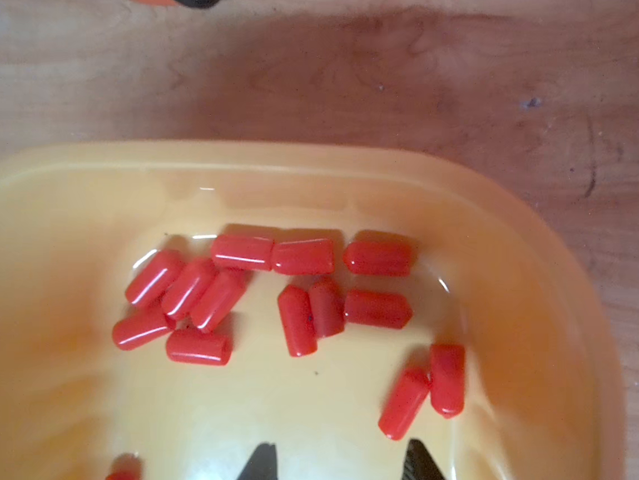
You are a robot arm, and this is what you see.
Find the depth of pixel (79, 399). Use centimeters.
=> Approximately 14.3 centimeters.
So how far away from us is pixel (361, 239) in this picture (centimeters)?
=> Pixel (361, 239) sits about 13.5 centimeters away.
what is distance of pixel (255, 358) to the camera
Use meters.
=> Depth: 0.146 meters.
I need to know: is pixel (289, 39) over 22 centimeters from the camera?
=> No
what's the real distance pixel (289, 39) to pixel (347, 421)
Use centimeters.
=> About 13.9 centimeters.
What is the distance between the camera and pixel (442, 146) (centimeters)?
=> Its depth is about 13.9 centimeters.
